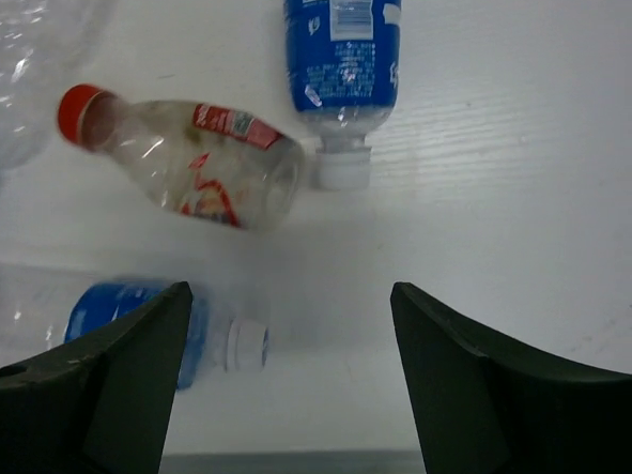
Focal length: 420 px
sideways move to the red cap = 5.0 inches to the left
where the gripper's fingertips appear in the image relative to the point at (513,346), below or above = above
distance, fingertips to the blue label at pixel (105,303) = 5.9 inches
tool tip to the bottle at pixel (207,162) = 4.7 inches
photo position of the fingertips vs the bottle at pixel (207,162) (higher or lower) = lower
